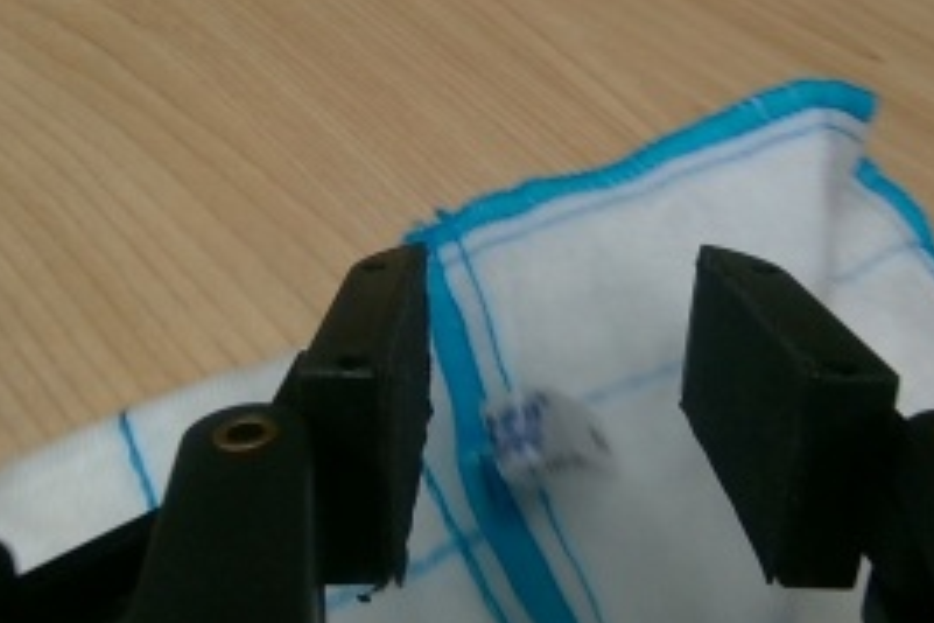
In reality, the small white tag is 2.2cm wide.
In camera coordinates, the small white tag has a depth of 15.3cm.
